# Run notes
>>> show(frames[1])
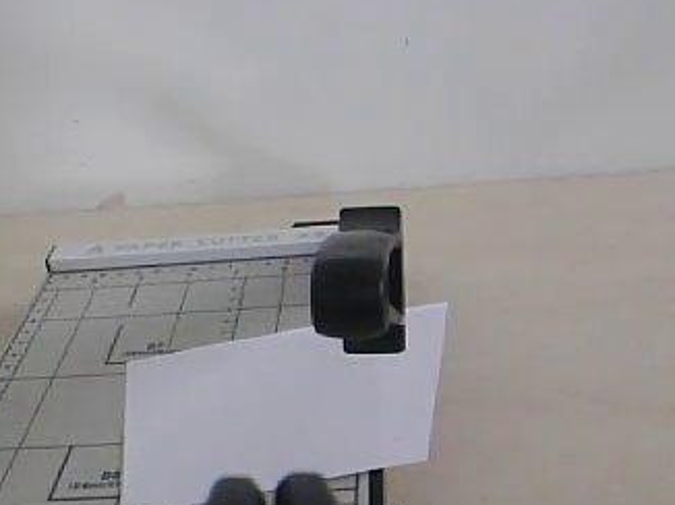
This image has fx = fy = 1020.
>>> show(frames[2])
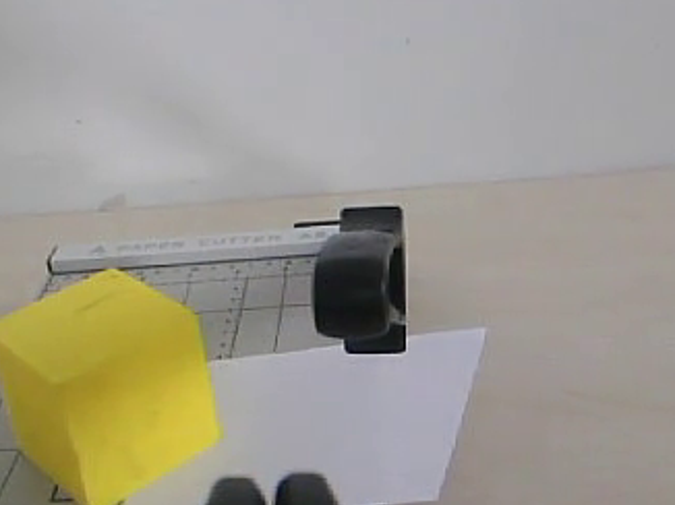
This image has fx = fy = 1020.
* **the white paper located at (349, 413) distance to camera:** 41.6 centimetres
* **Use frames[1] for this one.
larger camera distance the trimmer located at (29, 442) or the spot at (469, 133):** the spot at (469, 133)
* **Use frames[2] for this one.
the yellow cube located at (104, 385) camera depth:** 35.8 centimetres
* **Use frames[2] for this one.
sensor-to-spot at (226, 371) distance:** 45.1 centimetres
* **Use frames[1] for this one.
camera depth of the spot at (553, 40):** 64.1 centimetres
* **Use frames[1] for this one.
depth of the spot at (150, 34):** 65.3 centimetres
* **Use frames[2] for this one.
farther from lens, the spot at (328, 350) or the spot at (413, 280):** the spot at (413, 280)
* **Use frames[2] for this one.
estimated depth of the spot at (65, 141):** 69.6 centimetres
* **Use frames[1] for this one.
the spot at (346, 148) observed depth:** 68.6 centimetres
